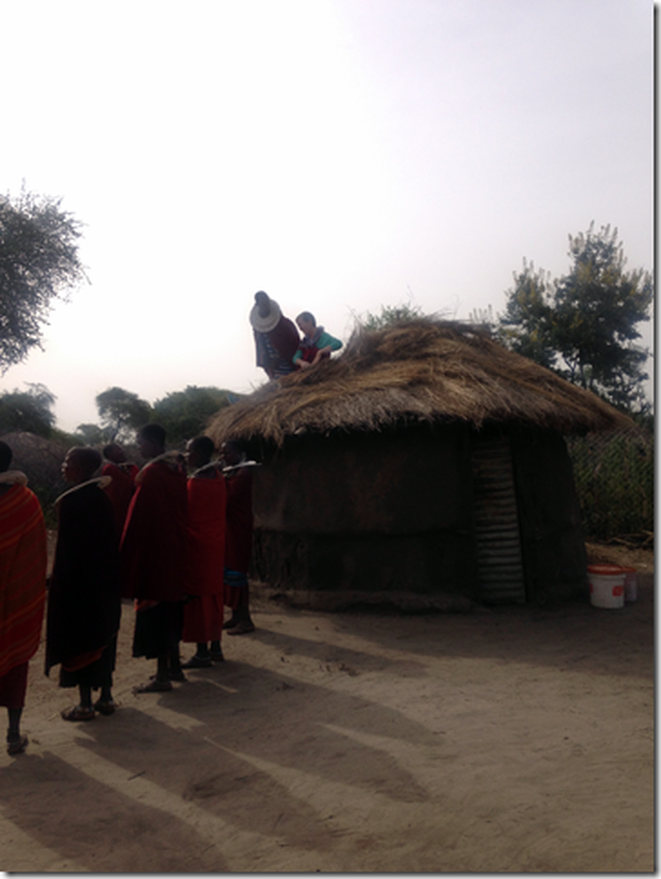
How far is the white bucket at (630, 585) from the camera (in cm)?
711.3
